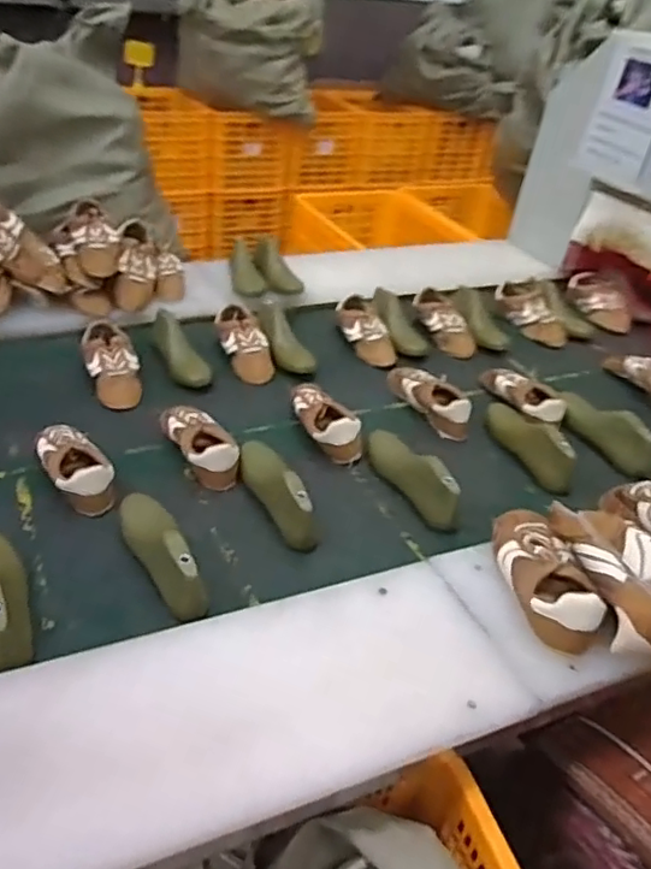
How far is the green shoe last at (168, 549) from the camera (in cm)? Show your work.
Edges: (126, 495), (205, 615)
Physical span across the view: about 19.7 cm
Span in pixels = sqrt((205 - 126)^2 + (615 - 495)^2) = 144 px
Focal length: about 680 px
Depth = focal length * physical span / span in pixels = 680 * 19.7 / 144 = 93.0 cm
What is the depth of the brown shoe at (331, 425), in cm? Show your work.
Edges: (293, 389), (361, 457)
Physical span across the view: about 17.5 cm
Span in pixels = sqrt((361 - 293)^2 + (457 - 389)^2) = 96 px
Depth = focal length * physical span / span in pixels = 680 * 17.5 / 96 = 124.0 cm
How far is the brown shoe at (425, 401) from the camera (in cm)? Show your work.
Edges: (394, 368), (466, 436)
Physical span across the view: about 19.5 cm
Span in pixels = sqrt((466 - 394)^2 + (436 - 368)^2) = 99 px
Depth = focal length * physical span / span in pixels = 680 * 19.5 / 99 = 133.9 cm
